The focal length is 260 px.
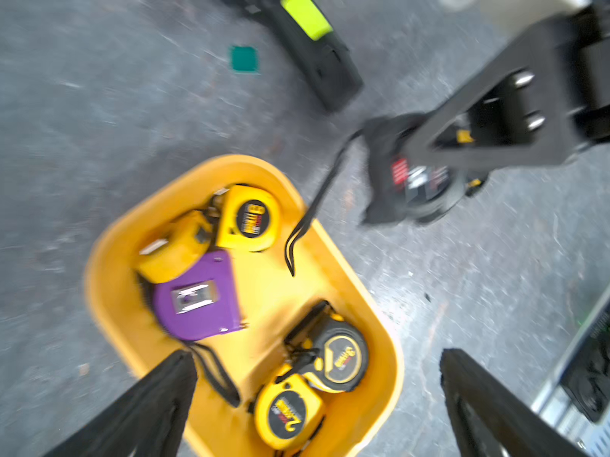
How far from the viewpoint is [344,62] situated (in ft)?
0.820

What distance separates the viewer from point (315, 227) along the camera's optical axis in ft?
0.731

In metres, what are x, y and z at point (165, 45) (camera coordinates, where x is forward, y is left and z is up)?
(0.267, 0.145, 0.180)

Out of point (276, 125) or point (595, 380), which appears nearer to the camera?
point (276, 125)

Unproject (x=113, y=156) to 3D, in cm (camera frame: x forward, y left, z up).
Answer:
(24.8, 18.3, 6.5)

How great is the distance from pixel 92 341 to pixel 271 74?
303 mm

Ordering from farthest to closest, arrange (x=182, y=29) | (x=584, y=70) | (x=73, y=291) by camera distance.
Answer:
(x=182, y=29) → (x=73, y=291) → (x=584, y=70)

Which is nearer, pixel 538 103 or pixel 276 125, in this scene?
pixel 538 103

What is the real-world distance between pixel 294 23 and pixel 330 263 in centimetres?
23.1

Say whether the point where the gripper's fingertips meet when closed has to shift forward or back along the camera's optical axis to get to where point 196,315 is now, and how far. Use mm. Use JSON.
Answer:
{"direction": "forward", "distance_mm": 127}

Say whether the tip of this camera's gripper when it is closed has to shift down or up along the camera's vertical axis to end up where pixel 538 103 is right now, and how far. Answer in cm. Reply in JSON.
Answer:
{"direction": "up", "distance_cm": 10.7}

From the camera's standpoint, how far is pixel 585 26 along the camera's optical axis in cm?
11.3

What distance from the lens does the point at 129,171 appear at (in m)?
0.250

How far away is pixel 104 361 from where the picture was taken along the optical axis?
23.3 centimetres

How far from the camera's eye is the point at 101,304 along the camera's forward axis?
18.3cm

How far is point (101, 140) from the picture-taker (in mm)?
248

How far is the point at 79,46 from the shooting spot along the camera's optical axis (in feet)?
0.824

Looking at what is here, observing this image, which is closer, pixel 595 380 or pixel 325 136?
pixel 325 136

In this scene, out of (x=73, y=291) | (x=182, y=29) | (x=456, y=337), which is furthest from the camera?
(x=456, y=337)

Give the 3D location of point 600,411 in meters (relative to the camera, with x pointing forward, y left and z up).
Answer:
(0.318, -0.375, -0.217)

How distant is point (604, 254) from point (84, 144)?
671 millimetres

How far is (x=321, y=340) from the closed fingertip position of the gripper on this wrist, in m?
0.153

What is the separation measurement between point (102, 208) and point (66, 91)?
11.1 centimetres

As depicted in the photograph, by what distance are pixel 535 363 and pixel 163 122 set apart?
0.515 meters

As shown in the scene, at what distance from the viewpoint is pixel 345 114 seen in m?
0.301

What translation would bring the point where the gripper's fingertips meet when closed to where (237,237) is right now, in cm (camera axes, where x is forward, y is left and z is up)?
(14.2, 6.4, 4.1)

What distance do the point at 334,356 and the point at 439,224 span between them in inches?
7.74
